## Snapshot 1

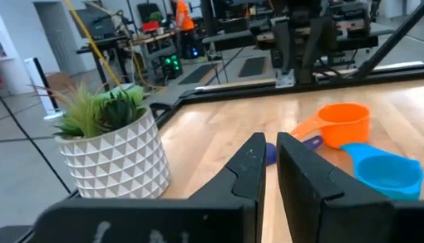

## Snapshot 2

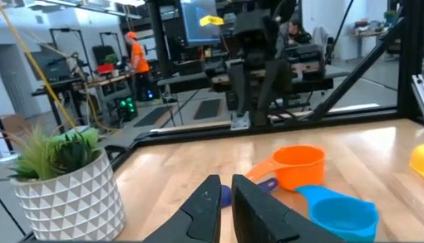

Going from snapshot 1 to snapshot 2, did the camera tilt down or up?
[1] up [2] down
[1]
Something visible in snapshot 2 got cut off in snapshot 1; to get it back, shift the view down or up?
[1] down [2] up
[2]
